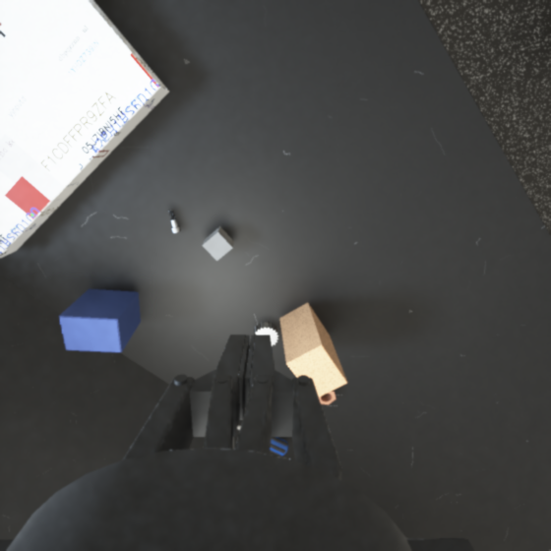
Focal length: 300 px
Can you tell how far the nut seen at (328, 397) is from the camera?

about 450mm

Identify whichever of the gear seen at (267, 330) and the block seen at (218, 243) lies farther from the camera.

the gear

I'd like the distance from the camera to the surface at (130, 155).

about 307mm

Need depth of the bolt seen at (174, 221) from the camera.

about 329mm

